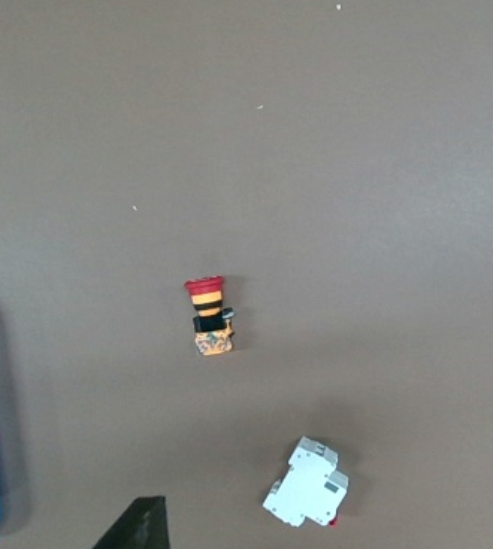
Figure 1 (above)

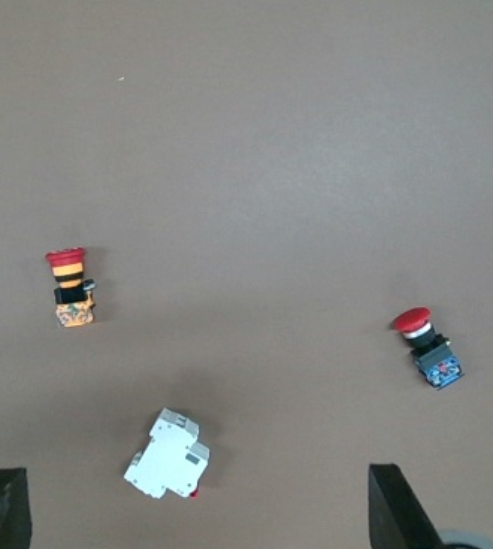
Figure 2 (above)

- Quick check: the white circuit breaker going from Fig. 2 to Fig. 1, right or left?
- right
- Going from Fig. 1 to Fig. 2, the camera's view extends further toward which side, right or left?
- right
